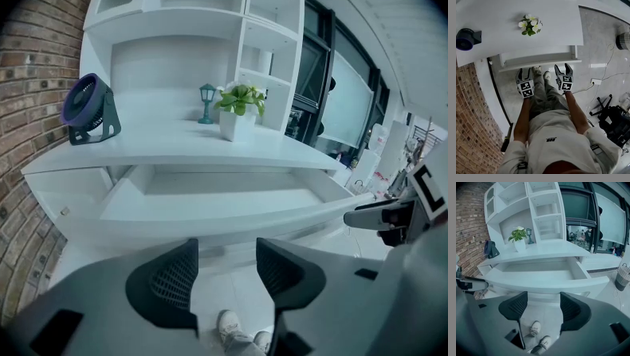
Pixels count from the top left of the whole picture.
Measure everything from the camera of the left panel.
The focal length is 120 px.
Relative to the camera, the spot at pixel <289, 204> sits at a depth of 0.302 m.
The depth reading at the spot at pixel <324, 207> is 0.127 m.
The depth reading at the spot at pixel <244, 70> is 0.391 m.
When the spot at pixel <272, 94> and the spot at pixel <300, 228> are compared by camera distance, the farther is the spot at pixel <272, 94>.
